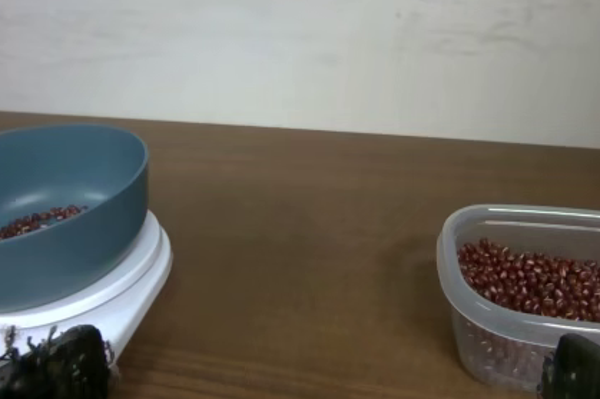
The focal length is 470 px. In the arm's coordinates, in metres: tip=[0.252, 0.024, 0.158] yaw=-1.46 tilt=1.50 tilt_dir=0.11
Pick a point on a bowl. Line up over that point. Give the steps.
Bowl: at (15, 215)
Where the gripper would land: below the picture
Error right in the picture ≈ -0.251 m
Error up in the picture ≈ 0.239 m
Picture right, in the arm's axes = (cos(yaw), sin(yaw)) = (cos(-1.46), sin(-1.46)) = (0.111, -0.994)
Picture up, in the arm's axes = (-sin(yaw), cos(yaw)) = (0.994, 0.111)
Move = error right · picture right + error up · picture up = -0.251 · (0.111, -0.994) + 0.239 · (0.994, 0.111) = (0.210, 0.276) m
New position = tip + move = (0.252, 0.024) + (0.210, 0.276) = (0.462, 0.300) m
Distance to move = √(0.210² + 0.276²) = 0.347 m
Lined up to begin with (within 0.02 m)? 0.347 ≥ 0.02, so no
